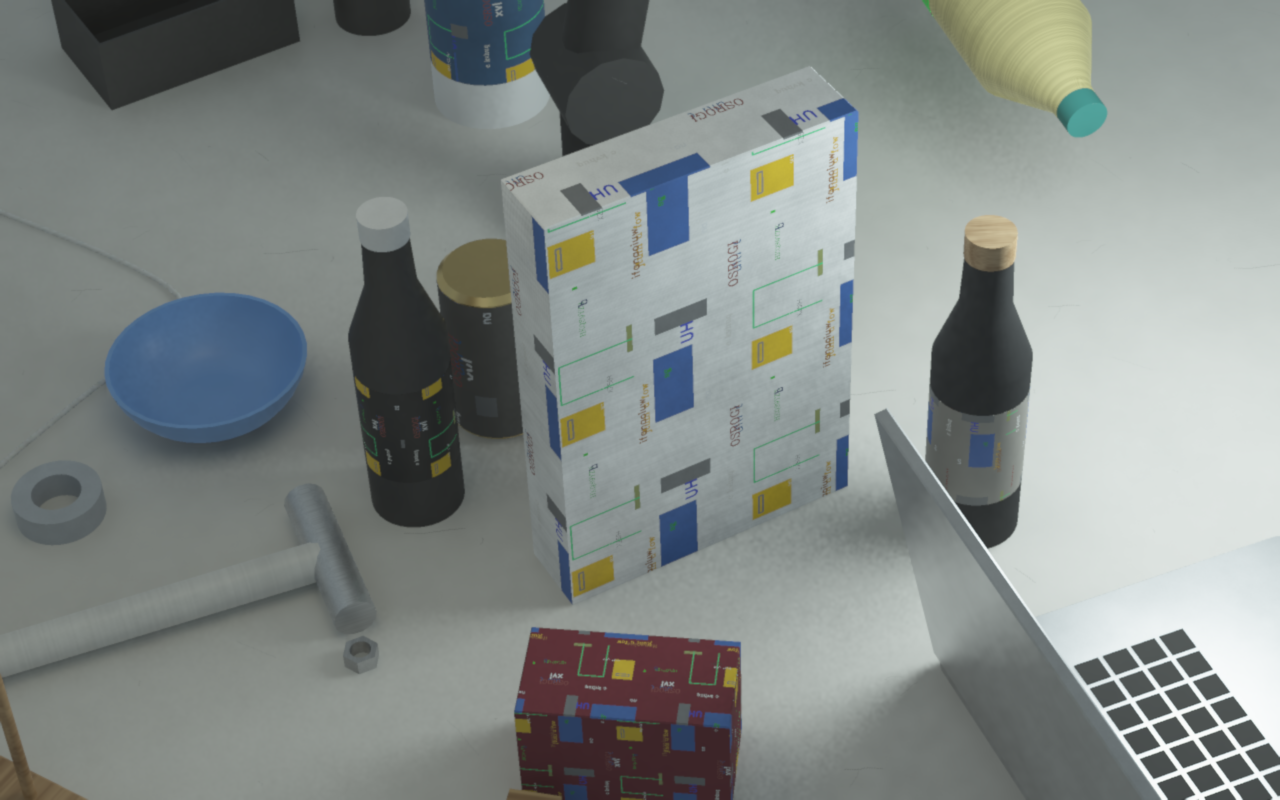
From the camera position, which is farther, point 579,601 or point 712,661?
point 579,601

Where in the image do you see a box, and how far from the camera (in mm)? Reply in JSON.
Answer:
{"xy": [684, 328], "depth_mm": 1502}

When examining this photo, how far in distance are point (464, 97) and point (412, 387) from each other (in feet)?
1.40

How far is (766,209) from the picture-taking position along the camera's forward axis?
1.48 meters

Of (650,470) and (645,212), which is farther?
(650,470)

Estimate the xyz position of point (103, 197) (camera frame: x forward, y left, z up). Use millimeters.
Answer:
(1913, 392, 148)

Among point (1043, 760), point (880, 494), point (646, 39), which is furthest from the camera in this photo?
point (646, 39)

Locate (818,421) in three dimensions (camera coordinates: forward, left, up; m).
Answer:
(1.615, -0.110, -0.013)

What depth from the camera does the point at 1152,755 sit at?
1.49 metres

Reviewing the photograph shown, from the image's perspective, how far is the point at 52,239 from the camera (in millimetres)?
1880

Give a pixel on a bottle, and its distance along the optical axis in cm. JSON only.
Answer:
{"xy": [982, 386], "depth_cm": 153.1}

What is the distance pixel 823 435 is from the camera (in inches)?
63.99

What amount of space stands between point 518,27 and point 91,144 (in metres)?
0.34

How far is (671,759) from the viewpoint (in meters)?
1.45

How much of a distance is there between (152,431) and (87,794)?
27.5cm

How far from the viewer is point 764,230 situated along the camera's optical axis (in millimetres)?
1487

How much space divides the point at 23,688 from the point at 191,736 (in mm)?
113

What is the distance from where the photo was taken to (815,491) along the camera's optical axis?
165.5cm

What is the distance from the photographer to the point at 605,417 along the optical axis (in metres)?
1.51
